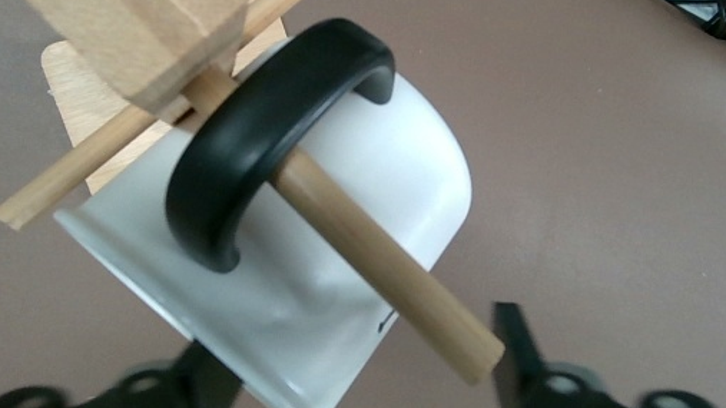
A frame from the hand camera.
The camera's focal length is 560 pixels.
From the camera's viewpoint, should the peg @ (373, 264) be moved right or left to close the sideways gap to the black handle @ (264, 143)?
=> left
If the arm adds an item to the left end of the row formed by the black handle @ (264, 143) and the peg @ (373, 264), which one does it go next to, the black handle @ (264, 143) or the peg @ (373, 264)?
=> the black handle
